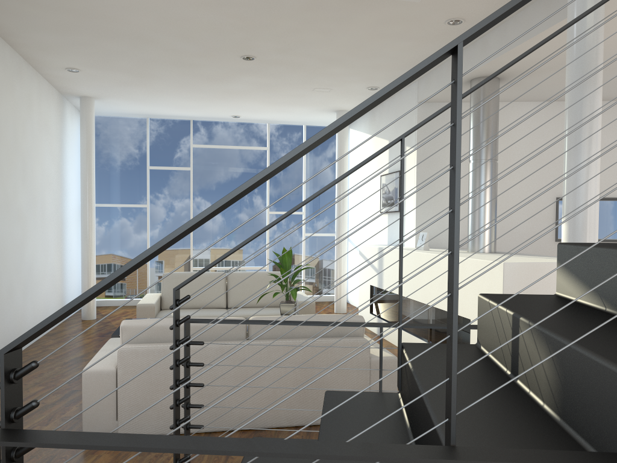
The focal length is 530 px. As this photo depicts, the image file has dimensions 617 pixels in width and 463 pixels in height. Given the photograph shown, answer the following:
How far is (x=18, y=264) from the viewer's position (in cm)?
429

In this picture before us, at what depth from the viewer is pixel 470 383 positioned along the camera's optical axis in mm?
1299

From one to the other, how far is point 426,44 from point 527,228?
2.01 metres

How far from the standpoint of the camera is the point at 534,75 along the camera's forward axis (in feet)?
13.3

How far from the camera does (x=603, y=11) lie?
91.2 inches

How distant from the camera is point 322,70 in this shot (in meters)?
4.69

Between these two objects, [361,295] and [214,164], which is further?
[214,164]

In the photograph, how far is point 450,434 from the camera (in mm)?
835

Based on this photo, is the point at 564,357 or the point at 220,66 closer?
the point at 564,357

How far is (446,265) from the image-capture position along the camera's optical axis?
12.2 ft

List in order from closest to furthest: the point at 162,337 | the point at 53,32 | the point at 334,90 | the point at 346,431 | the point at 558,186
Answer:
the point at 346,431, the point at 162,337, the point at 53,32, the point at 558,186, the point at 334,90

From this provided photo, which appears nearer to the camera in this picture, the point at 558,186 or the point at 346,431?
the point at 346,431

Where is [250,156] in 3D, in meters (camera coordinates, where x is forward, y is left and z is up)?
(7.15, 0.77, 1.19)

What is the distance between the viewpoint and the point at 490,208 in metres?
4.14

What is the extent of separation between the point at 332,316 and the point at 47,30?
113 inches

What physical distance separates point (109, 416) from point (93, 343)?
2271 millimetres

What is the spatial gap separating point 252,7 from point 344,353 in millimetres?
2190

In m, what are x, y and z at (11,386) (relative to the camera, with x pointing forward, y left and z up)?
(0.90, 0.50, -0.24)

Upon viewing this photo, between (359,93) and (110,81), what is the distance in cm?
245

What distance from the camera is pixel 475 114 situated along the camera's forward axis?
4.15m

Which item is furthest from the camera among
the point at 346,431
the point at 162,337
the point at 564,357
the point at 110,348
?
the point at 110,348

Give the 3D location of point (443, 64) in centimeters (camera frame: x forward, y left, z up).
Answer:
(445, -113, 151)

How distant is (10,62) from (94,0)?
51.9 inches
